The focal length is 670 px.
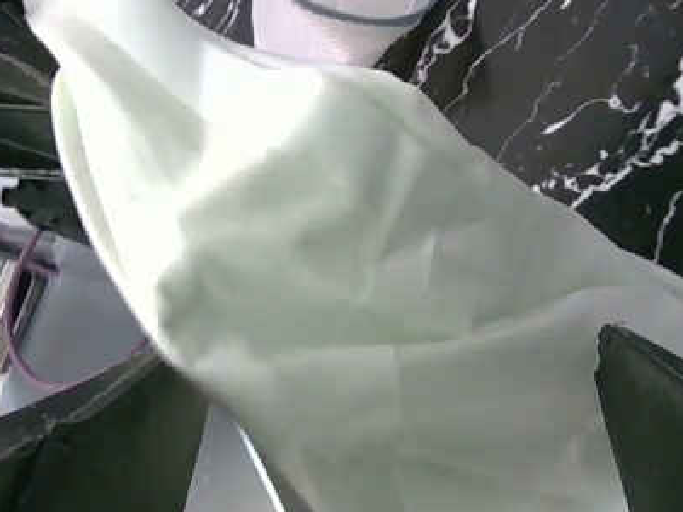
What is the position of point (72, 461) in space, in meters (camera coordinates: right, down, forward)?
(-0.035, 0.027, 0.091)

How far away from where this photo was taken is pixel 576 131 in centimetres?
31.6

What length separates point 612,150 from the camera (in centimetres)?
30.0

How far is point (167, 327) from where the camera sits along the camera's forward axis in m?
0.121

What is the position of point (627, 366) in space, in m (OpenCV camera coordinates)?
(0.055, 0.021, 0.124)

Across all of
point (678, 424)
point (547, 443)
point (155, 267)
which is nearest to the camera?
point (678, 424)

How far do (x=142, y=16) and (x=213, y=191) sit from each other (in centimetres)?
4.8

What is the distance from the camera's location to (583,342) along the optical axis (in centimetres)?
14.0

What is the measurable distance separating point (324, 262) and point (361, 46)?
27.9 cm

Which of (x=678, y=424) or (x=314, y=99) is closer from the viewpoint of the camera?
(x=678, y=424)

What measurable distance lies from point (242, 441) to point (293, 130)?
38.7cm

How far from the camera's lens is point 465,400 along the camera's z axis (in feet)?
0.429

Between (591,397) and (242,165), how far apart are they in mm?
89

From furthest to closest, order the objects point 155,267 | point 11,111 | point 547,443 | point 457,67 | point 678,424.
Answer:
point 457,67 → point 11,111 → point 547,443 → point 155,267 → point 678,424

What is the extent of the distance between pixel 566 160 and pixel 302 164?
230 millimetres

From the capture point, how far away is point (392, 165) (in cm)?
12.8

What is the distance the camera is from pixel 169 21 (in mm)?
143

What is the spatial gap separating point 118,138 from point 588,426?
0.377 feet

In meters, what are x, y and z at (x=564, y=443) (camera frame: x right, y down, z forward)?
(0.049, 0.041, 0.143)

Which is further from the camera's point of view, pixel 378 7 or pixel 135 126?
pixel 378 7

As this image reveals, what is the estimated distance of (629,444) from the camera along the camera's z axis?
0.403ft

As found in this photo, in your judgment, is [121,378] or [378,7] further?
[378,7]

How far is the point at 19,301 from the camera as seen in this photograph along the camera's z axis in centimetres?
88.1
